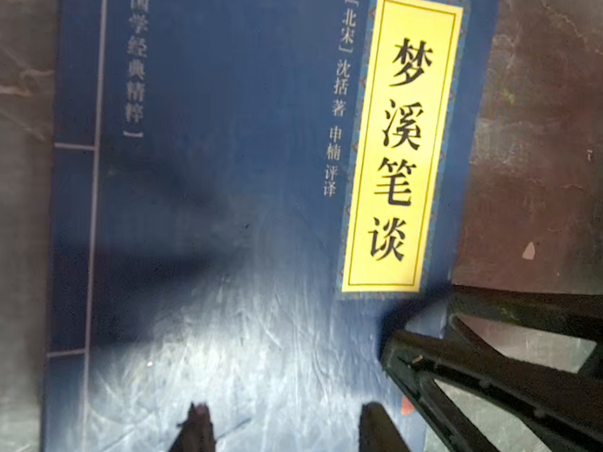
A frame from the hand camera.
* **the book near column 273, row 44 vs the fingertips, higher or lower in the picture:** higher
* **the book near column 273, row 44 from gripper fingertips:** 4in
